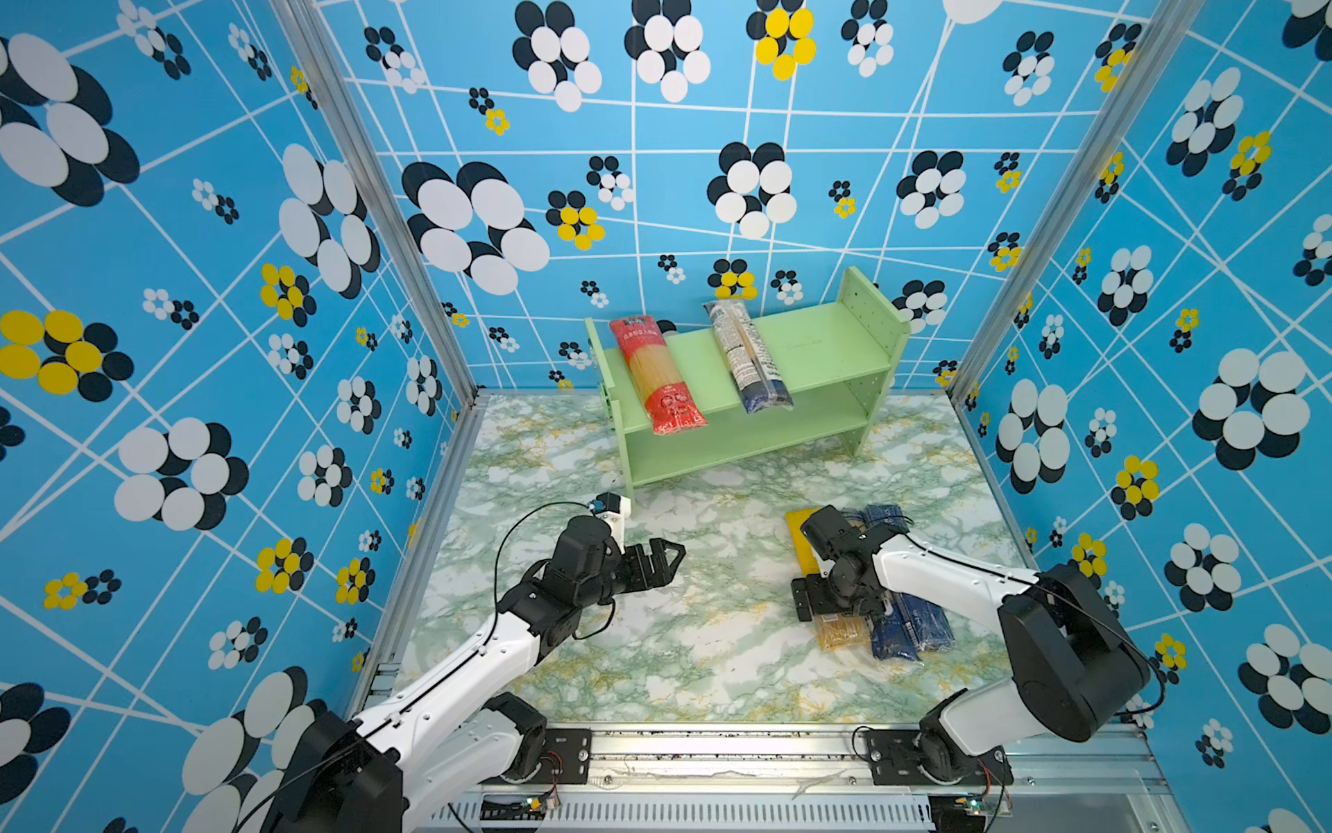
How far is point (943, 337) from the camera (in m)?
1.135
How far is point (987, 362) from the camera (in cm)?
114.0
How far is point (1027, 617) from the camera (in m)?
0.448
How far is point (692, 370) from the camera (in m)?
0.870
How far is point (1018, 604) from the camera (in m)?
0.462
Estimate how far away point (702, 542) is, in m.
0.979
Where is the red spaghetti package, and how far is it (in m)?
(673, 405), 0.768 m
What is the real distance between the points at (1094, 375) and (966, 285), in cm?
30.3
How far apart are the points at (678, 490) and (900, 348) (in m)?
0.494
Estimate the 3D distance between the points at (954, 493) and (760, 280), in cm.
59.0
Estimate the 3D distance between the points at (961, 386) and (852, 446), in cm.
34.7
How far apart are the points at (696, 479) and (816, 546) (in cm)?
35.4
